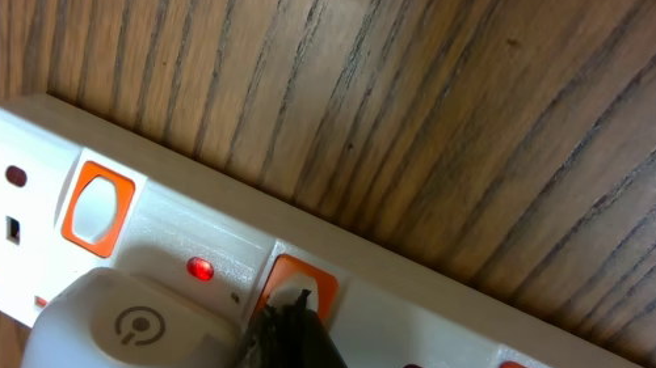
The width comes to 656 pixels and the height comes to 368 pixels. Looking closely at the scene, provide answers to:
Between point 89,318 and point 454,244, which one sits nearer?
point 89,318

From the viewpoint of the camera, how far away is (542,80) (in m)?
0.091

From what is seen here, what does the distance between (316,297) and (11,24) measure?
0.115 m

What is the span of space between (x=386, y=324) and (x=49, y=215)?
0.287ft

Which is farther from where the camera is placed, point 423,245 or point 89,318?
point 423,245

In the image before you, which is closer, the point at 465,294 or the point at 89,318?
the point at 89,318

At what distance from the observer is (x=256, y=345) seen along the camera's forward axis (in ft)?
0.240

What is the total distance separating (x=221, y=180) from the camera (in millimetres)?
110

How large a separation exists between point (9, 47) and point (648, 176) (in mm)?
167

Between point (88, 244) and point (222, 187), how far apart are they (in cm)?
3.7

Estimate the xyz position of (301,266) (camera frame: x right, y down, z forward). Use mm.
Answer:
(-6, 19, 97)

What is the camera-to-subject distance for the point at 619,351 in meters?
0.110

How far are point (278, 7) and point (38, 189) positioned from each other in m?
0.075

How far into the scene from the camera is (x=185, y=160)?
0.367 ft

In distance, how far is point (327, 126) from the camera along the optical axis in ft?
0.342

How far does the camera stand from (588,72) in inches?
3.49

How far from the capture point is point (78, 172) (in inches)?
3.96

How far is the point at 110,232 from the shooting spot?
10.2 centimetres

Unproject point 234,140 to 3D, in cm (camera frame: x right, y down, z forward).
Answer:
(-2.5, -1.1, 11.1)

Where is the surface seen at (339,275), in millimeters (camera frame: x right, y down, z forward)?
(2, 21, 97)
